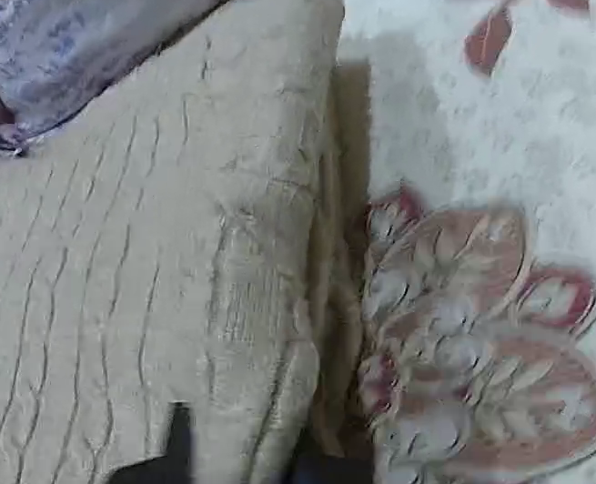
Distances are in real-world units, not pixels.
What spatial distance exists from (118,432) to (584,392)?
11.2 centimetres

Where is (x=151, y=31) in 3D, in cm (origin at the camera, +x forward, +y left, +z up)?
(32.0, 8.7, 13.1)

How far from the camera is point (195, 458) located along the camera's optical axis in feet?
0.332

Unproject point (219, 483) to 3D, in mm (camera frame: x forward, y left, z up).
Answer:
(98, 14, -45)

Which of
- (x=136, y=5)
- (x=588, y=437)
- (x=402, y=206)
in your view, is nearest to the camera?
(x=588, y=437)

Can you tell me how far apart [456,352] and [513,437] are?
2.8cm

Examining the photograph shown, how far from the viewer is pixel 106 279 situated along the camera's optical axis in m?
0.161

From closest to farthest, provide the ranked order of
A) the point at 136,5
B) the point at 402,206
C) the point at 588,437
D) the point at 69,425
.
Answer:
the point at 588,437 → the point at 69,425 → the point at 402,206 → the point at 136,5

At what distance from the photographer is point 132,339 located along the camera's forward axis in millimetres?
138

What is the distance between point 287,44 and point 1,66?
24.2cm

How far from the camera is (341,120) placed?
0.215m

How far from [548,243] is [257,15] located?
140mm

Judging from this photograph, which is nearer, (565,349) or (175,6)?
(565,349)

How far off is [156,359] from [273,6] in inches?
5.70

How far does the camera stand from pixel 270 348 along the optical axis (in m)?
0.117

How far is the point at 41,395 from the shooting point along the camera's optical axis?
0.148 m

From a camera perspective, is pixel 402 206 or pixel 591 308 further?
pixel 402 206

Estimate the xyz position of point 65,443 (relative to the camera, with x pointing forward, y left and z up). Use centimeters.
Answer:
(13.3, 6.1, -5.3)

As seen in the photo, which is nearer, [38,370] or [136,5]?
[38,370]

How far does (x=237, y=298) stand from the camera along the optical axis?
127 millimetres

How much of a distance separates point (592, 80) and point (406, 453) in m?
0.130

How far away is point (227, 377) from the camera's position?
11.4 centimetres

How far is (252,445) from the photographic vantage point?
4.02 inches
